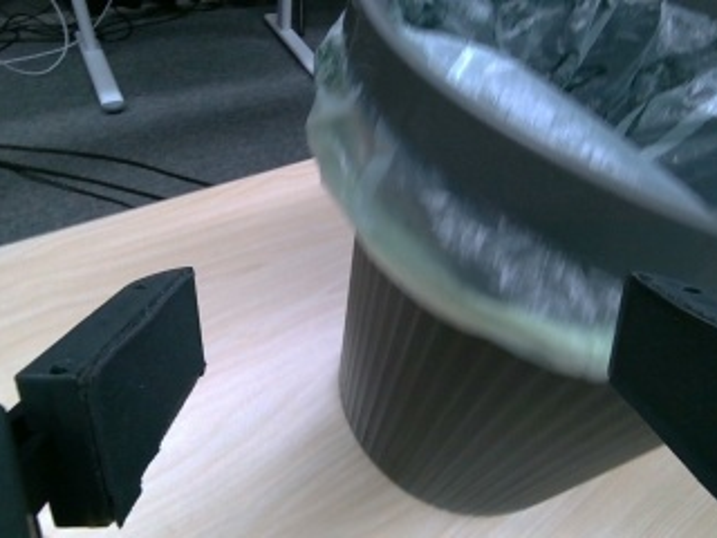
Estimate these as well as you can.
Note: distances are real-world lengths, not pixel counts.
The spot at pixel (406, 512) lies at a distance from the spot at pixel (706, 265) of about 10.9 inches.
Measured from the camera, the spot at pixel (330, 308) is 16.7 inches away.
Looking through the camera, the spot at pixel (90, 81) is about 64.8 inches away.
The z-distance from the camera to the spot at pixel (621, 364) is 3.6 inches.
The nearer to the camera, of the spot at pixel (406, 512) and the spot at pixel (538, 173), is the spot at pixel (538, 173).
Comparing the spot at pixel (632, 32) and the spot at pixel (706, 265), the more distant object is the spot at pixel (632, 32).
